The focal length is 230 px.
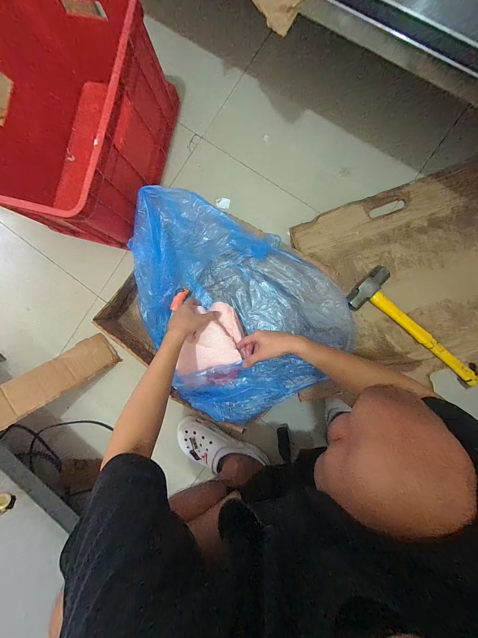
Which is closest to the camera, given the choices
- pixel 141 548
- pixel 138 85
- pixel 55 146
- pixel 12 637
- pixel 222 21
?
pixel 141 548

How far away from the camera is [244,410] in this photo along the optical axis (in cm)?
55.0

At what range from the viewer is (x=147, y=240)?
1.927 feet

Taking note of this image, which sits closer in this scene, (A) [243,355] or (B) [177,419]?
(A) [243,355]

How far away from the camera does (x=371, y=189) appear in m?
0.668

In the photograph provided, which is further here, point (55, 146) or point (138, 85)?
point (55, 146)

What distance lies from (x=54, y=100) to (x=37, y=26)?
0.465 feet

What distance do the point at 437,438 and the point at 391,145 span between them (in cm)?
87.4

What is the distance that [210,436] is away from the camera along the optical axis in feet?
2.179

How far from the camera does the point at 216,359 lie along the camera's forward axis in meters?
0.616

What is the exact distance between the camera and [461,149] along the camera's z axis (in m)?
0.600

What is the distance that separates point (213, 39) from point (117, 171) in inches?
20.38

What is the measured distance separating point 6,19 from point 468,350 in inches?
54.13

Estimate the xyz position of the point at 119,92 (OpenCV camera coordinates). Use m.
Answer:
(-0.257, -0.485, 0.504)

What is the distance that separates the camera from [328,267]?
2.131ft

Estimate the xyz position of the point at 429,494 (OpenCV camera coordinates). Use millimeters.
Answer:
(163, 150, 200)

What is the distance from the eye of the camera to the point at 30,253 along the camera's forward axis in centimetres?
77.3

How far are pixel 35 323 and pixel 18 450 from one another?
1.335 ft

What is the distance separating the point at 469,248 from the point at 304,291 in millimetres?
443

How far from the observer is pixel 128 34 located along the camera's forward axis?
0.489 m

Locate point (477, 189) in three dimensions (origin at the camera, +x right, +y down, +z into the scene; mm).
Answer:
(612, -333, 603)

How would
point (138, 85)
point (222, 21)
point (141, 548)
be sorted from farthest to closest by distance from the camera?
point (222, 21) → point (138, 85) → point (141, 548)

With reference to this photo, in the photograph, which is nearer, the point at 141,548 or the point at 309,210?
the point at 141,548
